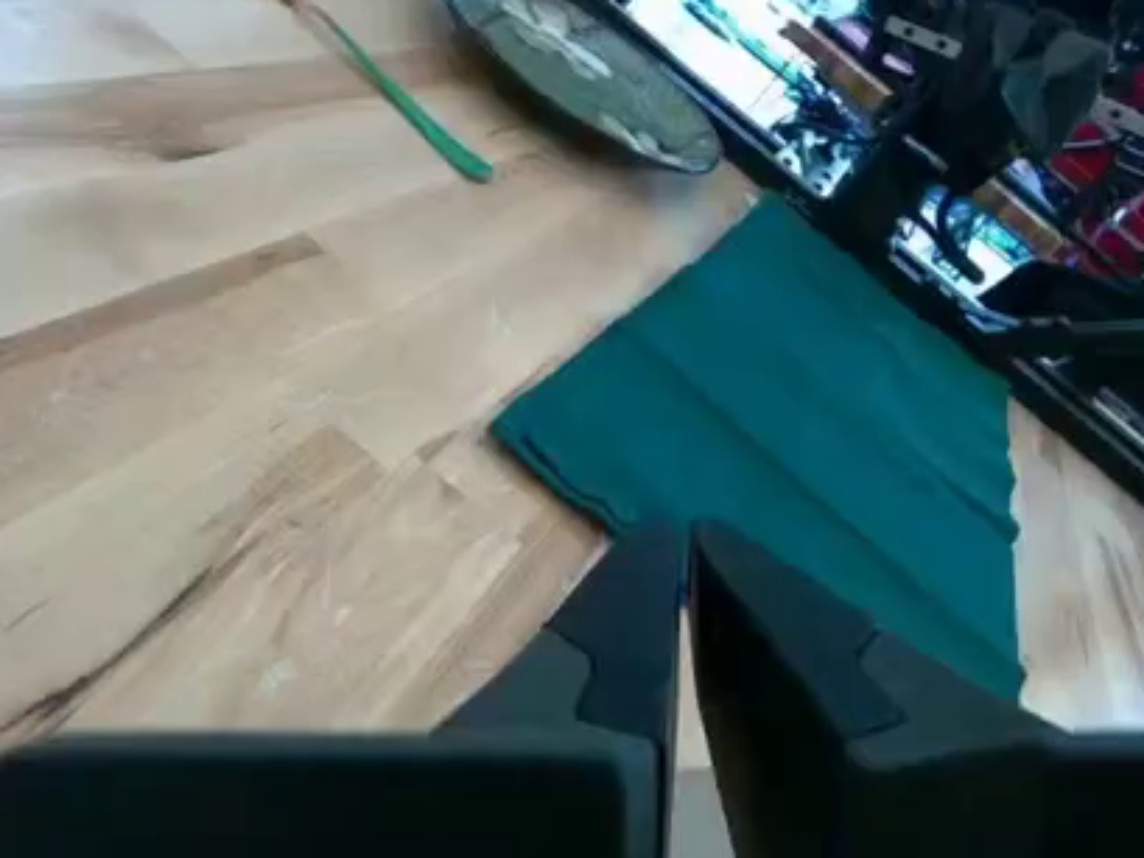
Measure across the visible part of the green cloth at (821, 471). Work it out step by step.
True size ≈ 24.0 cm
Endpoints: (630, 314), (1014, 631)
Size in the image = √((1014 − 630)² + (631 − 314)²) = 498 px
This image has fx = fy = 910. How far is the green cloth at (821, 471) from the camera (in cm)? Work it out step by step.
Distance from the camera = focal length × true size / size in the image = 910 × 24.0 / 498 = 43.9 cm
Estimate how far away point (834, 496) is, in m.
0.421
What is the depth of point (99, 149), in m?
0.298
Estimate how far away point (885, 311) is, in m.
0.668
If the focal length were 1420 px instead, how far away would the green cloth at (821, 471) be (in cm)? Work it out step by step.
Distance from the camera = focal length × true size / size in the image = 1420 × 24.0 / 498 = 68.4 cm
